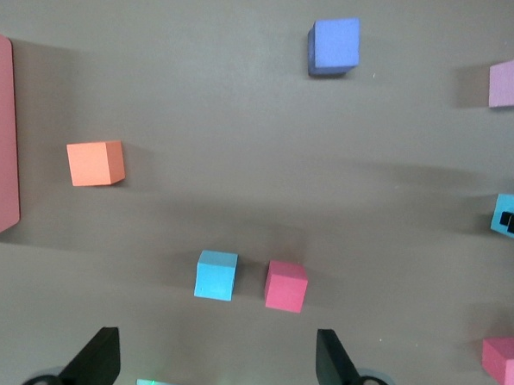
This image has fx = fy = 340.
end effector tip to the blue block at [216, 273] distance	36.8 cm.
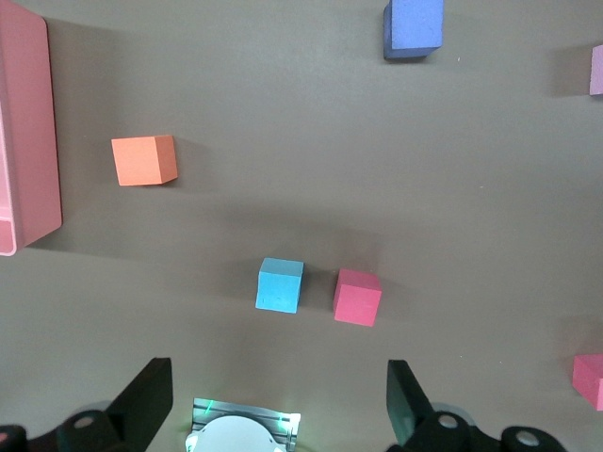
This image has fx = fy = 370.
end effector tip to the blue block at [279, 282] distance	35.8 cm.
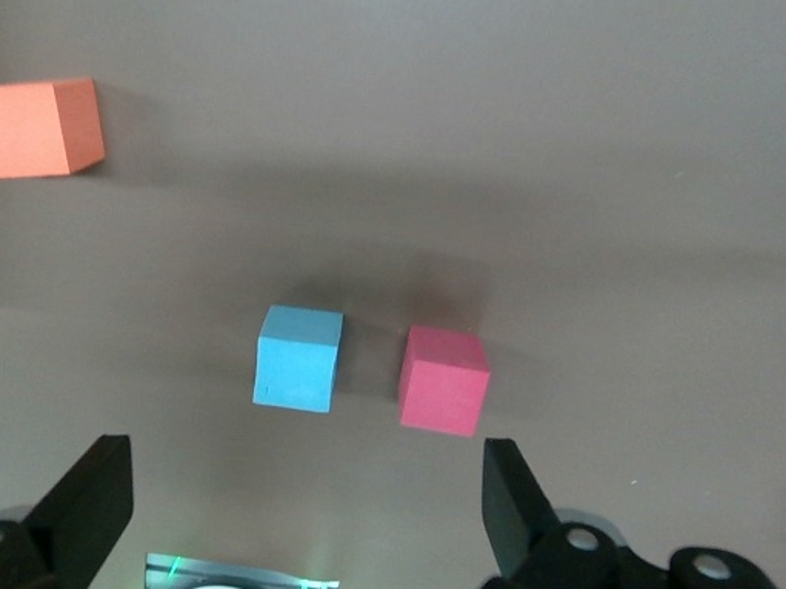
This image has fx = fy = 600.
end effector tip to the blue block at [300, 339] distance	29.5 cm.
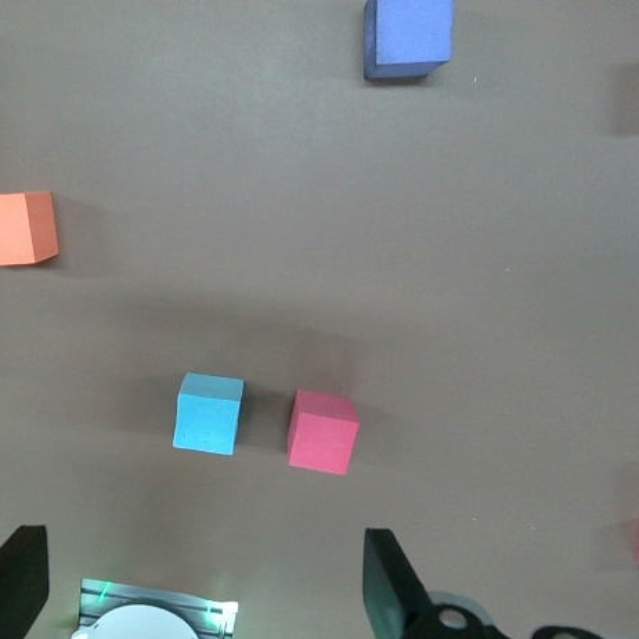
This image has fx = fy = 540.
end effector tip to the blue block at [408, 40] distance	41.7 cm.
